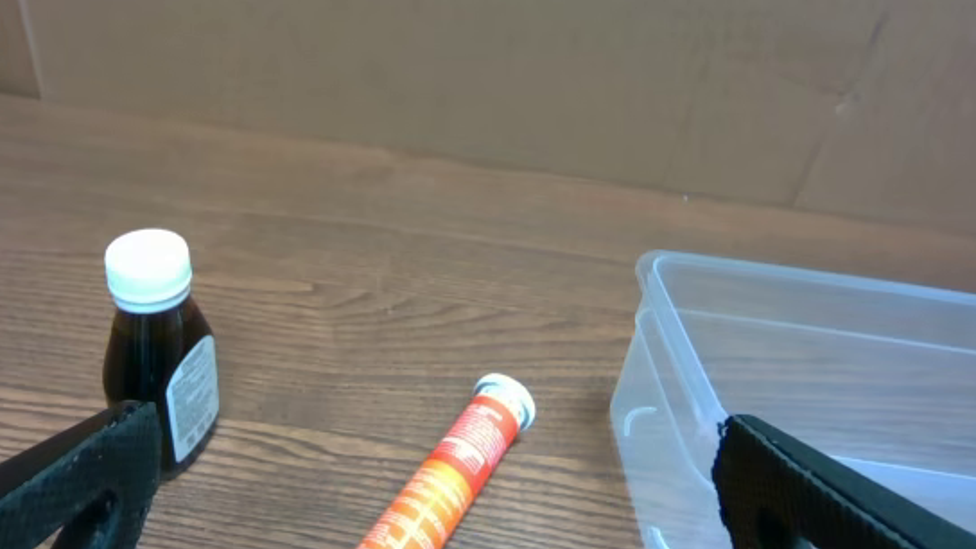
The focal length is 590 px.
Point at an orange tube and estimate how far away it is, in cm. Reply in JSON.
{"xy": [417, 524], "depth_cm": 22.6}
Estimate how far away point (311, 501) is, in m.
0.260
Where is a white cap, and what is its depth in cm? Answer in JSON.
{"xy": [149, 257], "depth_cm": 21.6}
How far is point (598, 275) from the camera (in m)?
0.459
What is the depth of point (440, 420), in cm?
31.1
